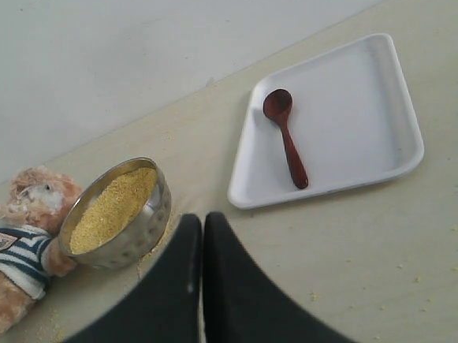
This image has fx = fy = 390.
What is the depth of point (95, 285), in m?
0.453
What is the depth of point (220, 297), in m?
0.075
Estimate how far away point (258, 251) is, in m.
0.361
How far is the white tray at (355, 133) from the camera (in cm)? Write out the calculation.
Real span ~ 19.5 cm
Opposite edges: (238, 148), (410, 98)
Span in the image = sqrt((410 - 238)**2 + (148 - 98)**2) = 179 px
Depth = focal length * real span / span in the image = 390 * 19.5 / 179 = 42.5 cm
